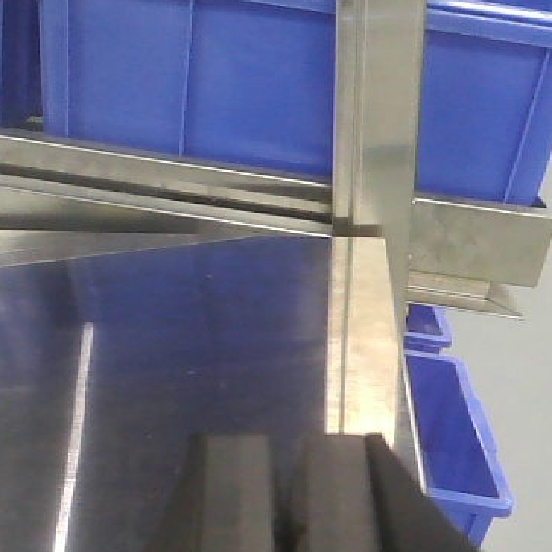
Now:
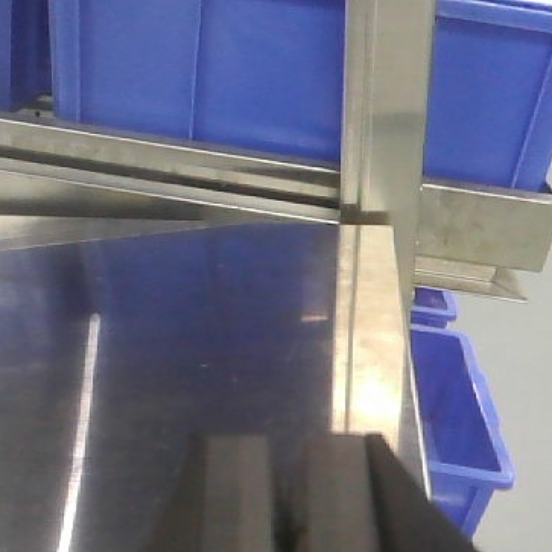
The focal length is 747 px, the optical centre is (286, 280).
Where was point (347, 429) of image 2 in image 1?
[343, 431]
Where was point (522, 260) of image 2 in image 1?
[516, 276]
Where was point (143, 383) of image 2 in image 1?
[130, 390]
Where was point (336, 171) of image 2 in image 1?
[328, 185]
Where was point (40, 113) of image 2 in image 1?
[30, 129]
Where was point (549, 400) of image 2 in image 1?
[546, 429]
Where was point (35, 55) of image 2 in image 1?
[26, 72]
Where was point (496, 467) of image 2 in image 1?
[494, 494]
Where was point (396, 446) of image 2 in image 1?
[393, 447]
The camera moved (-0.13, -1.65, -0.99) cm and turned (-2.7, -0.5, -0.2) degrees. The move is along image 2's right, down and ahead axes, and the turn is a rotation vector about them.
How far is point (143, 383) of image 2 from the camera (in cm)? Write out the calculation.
Same point in image 1: (130, 390)
Lens distortion: small
Corrected for the turn = (130, 390) rotated by (2.7, 0.5, 0.2) degrees = (137, 354)
Shift in y = 354 - 383 = -29 px
Pixels from centre = 354 - 280 = 74 px
Depth = (focal length * move down - pixels from centre * move ahead) / shift = (747 * (-1.65) - 74 * (-0.99)) / (-29) = (-1232.55 - (-73.26)) / (-29) = -1159.29 / (-29) = 40.0 cm
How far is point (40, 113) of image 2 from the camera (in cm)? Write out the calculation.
Same point in image 1: (30, 129)
Lens distortion: small
Corrected for the turn = (30, 129) rotated by (2.7, 0.5, 0.2) degrees = (35, 92)
Shift in y = 92 - 113 = -21 px
Pixels from centre = 92 - 280 = -188 px
Depth = (focal length * move down - pixels from centre * move ahead) / shift = (747 * (-1.65) - (-188) * (-0.99)) / (-21) = (-1232.55 - 186.12) / (-21) = -1418.67 / (-21) = 67.6 cm
